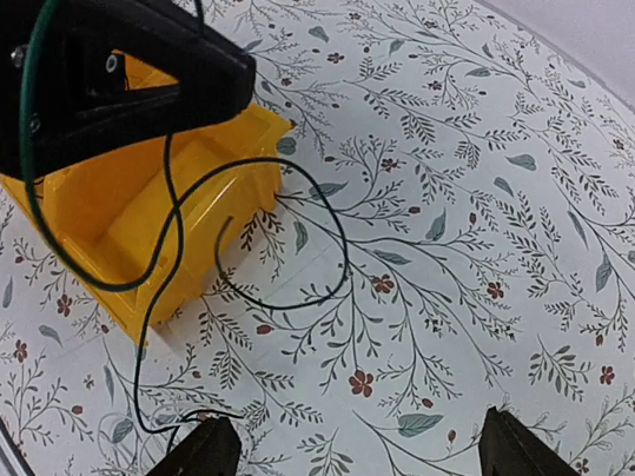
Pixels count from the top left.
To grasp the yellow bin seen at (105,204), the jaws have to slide left.
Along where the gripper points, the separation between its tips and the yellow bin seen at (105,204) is 20.2 cm.
